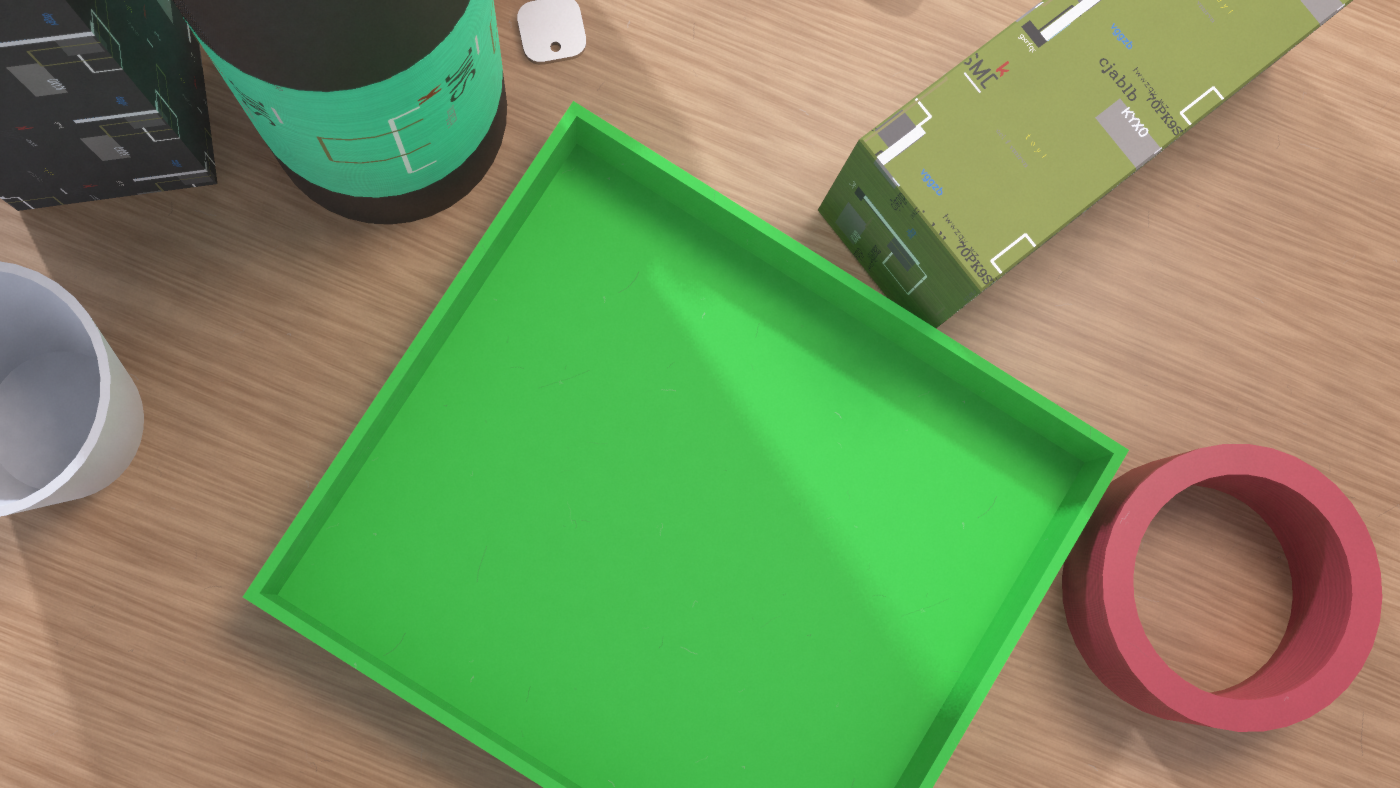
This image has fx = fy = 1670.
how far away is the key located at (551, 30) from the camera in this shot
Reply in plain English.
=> From where the picture was taken, the key located at (551, 30) is about 62.0 centimeters away.
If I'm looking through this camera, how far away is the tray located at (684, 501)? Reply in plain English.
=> The distance from the camera to the tray located at (684, 501) is 60.0 centimeters.
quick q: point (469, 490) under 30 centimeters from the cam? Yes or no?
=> No.
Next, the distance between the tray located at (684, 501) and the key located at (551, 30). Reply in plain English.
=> From the tray located at (684, 501) to the key located at (551, 30) it is 18.1 centimeters.
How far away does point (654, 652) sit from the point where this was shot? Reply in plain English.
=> Measured from the camera, point (654, 652) is 59.3 centimeters away.
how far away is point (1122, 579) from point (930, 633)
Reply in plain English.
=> The actual distance between point (930, 633) and point (1122, 579) is close to 7.4 centimeters.
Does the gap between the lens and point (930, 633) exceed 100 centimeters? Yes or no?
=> No.
